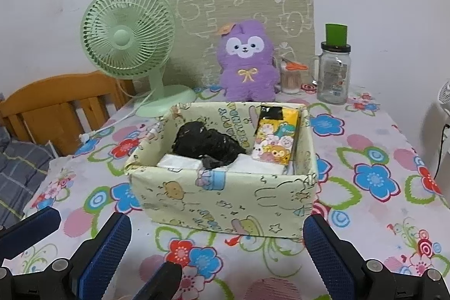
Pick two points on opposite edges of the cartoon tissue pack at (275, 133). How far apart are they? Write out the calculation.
True size ~ 7.4 cm
Opposite edges: (270, 162), (281, 107)
Apparent size = sqrt((281 - 270)**2 + (162 - 107)**2) = 56 px
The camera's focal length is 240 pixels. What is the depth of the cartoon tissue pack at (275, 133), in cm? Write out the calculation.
Distance from the camera = focal length * true size / apparent size = 240 * 7.4 / 56 = 31.7 cm
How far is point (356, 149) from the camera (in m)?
0.365
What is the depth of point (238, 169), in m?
0.298
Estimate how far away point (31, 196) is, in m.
0.695
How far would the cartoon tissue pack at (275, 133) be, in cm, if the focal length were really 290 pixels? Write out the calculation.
Distance from the camera = focal length * true size / apparent size = 290 * 7.4 / 56 = 38.3 cm
